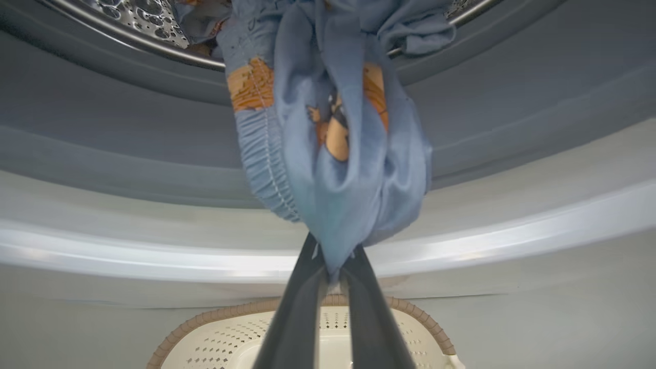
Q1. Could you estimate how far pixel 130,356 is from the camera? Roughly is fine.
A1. 0.29 meters

